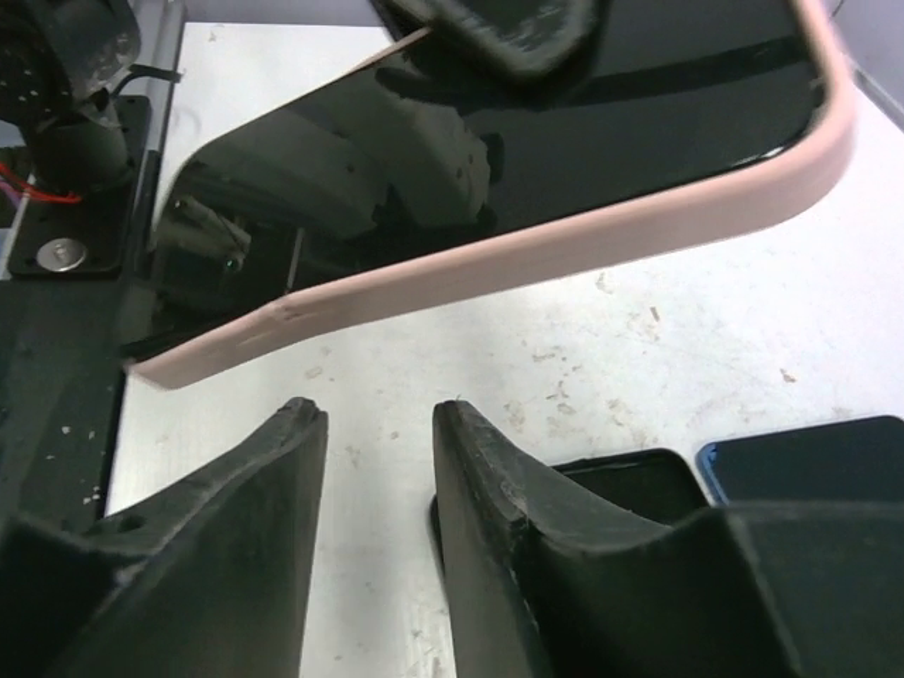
In this wrist-cam shot, is the black phone seen at column 862, row 459 right of the fingers? (yes/no) Answer: Yes.
Is the beige case seen at column 729, row 205 less than 18 centimeters from where the fingers end? (yes/no) Answer: Yes.
How much does the wrist need to advance for the fingertips to be even with the black phone seen at column 862, row 459? Reply in plain English. Answer: Counting only the direction the gripper points, the black phone seen at column 862, row 459 is ahead of the jaw tips by 9.3 centimeters.
